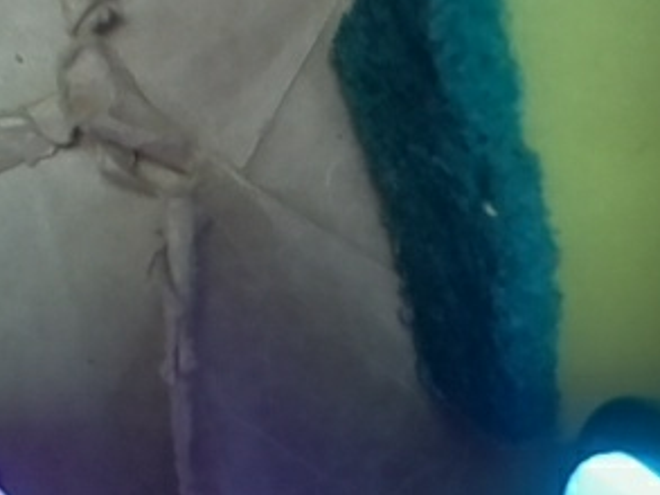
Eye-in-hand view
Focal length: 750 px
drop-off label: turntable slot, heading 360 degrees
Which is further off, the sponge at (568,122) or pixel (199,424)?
pixel (199,424)
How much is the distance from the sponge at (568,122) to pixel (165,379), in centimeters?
5.3
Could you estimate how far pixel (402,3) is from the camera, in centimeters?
6.5
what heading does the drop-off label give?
the label gives a heading of 360 degrees.
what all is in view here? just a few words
crumpled greyish sheet, fuzzy teal strip, yellow-green surface, bright light
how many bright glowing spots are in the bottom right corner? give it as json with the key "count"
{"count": 1}
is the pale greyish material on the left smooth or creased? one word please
creased
